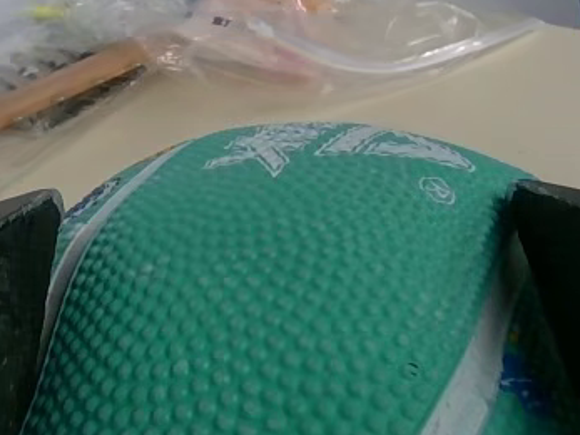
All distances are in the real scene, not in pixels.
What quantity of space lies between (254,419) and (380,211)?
37 millimetres

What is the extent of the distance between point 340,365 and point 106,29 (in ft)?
1.740

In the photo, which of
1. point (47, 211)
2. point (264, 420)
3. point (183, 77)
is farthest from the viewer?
point (183, 77)

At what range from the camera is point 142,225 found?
101 millimetres

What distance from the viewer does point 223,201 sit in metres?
0.102

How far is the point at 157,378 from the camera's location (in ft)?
0.261

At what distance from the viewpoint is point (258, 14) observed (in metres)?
0.569

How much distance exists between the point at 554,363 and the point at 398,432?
28mm

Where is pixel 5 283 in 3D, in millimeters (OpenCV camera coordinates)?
(-35, 8, 77)

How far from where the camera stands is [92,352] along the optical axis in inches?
3.36

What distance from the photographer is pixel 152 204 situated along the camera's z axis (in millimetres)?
105

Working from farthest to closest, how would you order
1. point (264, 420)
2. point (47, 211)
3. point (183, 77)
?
point (183, 77) → point (47, 211) → point (264, 420)

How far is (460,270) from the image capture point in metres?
0.093

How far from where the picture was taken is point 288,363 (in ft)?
0.258

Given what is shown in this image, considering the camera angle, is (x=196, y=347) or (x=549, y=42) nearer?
(x=196, y=347)

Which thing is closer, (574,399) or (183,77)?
(574,399)

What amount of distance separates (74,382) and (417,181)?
5.9cm

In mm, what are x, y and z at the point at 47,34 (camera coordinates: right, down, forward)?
(-223, -168, 565)

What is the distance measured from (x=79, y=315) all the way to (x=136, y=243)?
0.013m

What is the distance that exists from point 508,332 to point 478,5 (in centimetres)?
58.5

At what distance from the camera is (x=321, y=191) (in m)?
0.102

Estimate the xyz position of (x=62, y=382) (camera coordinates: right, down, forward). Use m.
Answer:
(-0.030, 0.021, 0.084)

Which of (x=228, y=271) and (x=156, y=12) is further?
(x=156, y=12)
